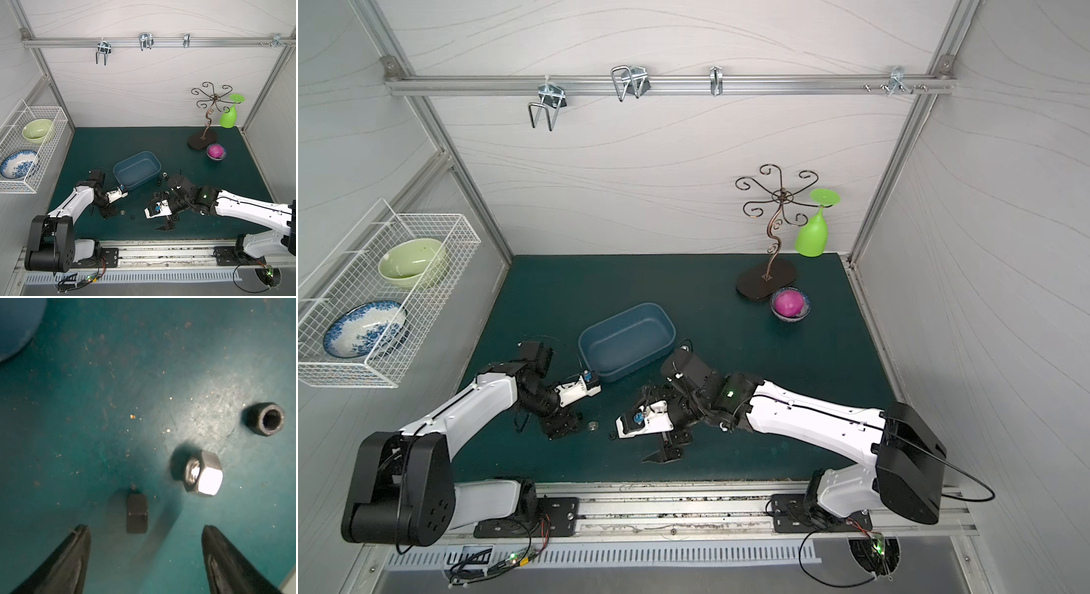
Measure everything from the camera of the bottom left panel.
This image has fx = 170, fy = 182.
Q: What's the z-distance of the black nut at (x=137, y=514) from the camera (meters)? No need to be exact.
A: 0.09m.
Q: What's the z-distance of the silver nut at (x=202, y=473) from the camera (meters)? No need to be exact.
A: 0.09m.
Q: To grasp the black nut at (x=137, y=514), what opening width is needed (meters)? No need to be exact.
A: 0.01m.
